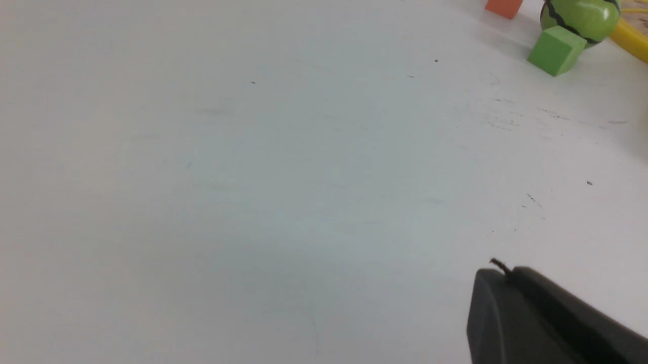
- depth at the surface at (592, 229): 30.4 centimetres
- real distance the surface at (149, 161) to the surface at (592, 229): 28.5 centimetres
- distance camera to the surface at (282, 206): 26.5 centimetres
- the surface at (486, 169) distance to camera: 32.7 centimetres
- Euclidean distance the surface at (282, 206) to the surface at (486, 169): 15.5 centimetres
